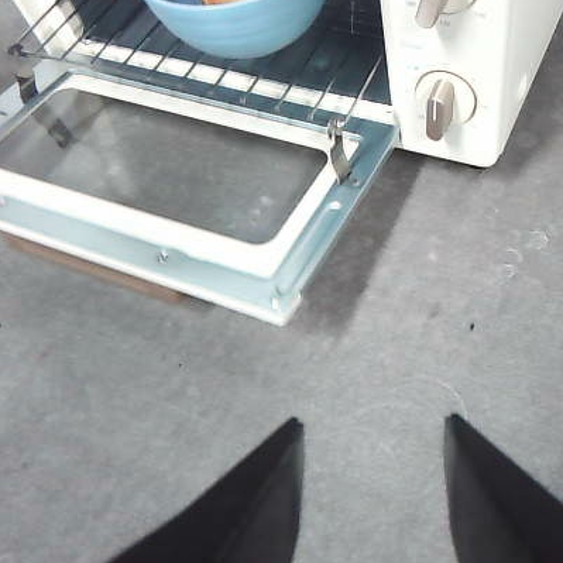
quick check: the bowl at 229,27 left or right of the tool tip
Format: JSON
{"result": "left"}
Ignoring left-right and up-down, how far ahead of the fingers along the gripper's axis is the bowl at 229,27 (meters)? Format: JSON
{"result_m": 0.268}
